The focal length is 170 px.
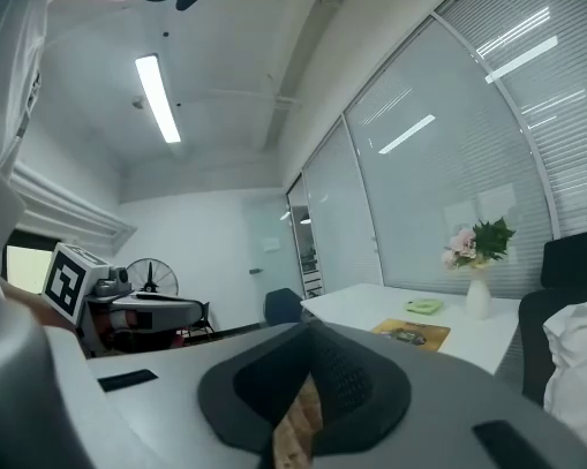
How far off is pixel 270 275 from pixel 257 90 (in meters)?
2.896

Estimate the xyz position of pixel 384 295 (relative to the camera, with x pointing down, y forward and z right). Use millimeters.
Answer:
(397, 996, 581)

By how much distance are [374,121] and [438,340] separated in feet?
4.573

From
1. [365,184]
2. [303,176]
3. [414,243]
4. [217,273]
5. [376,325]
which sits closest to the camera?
[376,325]

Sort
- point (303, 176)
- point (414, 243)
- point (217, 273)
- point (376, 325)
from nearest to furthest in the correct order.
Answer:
point (376, 325) → point (414, 243) → point (303, 176) → point (217, 273)

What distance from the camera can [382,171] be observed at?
3.650ft

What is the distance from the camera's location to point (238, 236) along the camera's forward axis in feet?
9.507

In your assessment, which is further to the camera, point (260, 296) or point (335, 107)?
point (260, 296)

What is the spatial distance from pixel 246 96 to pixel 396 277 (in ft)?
9.591

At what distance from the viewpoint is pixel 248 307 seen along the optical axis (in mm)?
2758

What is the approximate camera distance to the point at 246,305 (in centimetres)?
275.0

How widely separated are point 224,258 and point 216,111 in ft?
7.625

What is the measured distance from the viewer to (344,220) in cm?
162.8

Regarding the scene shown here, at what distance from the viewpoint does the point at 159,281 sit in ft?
6.587

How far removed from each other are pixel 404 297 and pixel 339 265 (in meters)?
0.958

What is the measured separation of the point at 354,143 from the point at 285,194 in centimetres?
201.6

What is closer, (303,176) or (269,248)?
(303,176)

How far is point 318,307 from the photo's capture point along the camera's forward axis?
1.085m

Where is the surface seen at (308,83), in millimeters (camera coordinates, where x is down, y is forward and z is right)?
(-1984, 1863, 155)

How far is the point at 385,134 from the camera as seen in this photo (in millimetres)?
1016

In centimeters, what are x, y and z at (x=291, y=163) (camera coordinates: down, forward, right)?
(-117.4, 274.9, -5.0)

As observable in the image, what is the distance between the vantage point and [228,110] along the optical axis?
2304mm

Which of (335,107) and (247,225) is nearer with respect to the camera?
(335,107)
